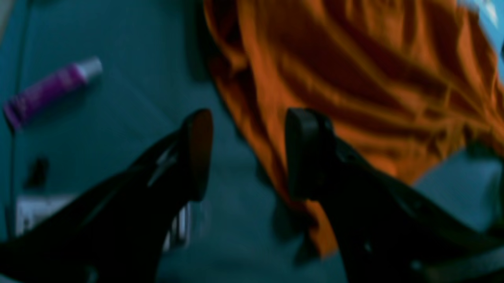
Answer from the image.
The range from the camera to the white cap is 0.20 m.
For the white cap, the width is 0.02 m.
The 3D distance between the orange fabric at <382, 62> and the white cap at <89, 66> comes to 0.36 m.
